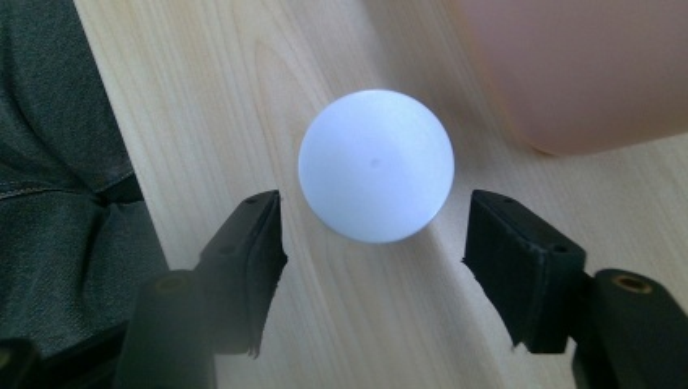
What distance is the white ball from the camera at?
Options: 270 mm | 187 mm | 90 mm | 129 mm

90 mm

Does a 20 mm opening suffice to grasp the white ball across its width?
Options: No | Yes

No

